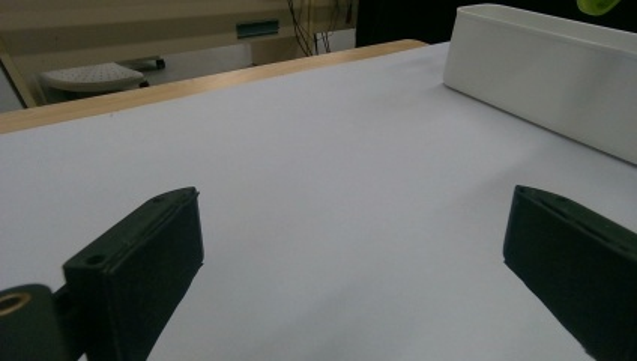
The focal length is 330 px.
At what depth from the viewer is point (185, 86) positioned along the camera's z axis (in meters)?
0.438

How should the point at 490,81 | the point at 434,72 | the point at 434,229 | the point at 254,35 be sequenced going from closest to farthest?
1. the point at 434,229
2. the point at 490,81
3. the point at 434,72
4. the point at 254,35

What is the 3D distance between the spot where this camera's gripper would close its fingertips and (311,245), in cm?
10.6

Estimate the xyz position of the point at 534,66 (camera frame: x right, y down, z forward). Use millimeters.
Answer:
(230, -121, 346)

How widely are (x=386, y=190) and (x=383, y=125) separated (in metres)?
0.107

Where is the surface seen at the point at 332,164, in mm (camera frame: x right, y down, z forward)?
(12, -14, 285)

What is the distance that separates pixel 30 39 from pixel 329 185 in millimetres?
1302

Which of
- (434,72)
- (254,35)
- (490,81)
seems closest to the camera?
(490,81)

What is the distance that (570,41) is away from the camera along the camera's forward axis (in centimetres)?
31.4

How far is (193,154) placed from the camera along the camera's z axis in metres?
0.285

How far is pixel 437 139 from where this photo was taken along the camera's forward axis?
0.333 metres

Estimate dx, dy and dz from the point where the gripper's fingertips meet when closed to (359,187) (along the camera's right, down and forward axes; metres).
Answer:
(0.023, -0.002, 0.151)

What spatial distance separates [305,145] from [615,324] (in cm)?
26.0

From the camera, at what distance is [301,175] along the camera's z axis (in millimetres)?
271

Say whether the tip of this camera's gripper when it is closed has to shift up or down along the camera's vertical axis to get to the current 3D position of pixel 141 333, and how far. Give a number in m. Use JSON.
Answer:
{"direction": "down", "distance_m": 0.024}

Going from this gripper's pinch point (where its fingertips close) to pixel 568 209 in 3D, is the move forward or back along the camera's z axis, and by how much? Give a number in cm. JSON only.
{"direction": "back", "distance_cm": 3.8}

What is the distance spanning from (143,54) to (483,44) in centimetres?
128.6

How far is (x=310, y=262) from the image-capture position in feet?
0.665

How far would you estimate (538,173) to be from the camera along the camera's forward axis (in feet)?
0.967

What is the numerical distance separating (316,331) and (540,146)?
0.996ft

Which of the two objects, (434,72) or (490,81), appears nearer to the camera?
(490,81)

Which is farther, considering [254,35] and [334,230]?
[254,35]

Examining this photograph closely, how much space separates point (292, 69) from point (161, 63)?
1796mm

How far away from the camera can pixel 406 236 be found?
0.225 m

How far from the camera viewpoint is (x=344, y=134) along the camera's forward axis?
0.328m

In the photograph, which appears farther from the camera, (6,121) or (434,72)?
(434,72)

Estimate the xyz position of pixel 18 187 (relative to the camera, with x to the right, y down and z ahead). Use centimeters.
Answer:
(-22.1, 0.5, 23.8)
